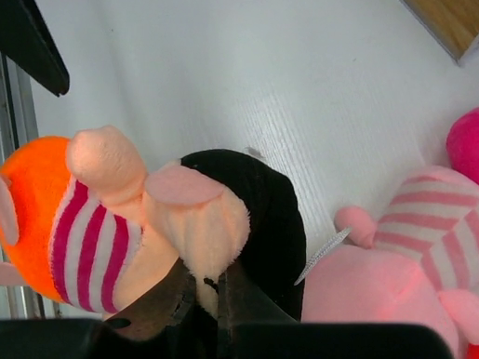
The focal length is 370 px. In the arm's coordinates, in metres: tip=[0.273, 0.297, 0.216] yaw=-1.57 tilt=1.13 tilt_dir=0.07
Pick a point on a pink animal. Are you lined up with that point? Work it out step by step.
Pink animal: at (445, 235)
Spot straight below the gripper: (212, 253)
Error right in the picture ≈ 0.136 m
Error up in the picture ≈ 0.021 m
Picture right, in the arm's axes = (cos(yaw), sin(yaw)) = (cos(-1.57), sin(-1.57)) = (0.001, -1.000)
Picture up, in the arm's axes = (-sin(yaw), cos(yaw)) = (1.000, 0.001)
Move = error right × picture right + error up × picture up = 0.136 × (0.001, -1.000) + 0.021 × (1.000, 0.001) = (0.021, -0.136) m
Target = tip + move = (0.273, 0.297) + (0.021, -0.136) = (0.294, 0.161) m
Length of the move = √(0.021² + (-0.136)²) = 0.138 m
Lined up (within 0.02 m)? 0.138 ≥ 0.02, so no
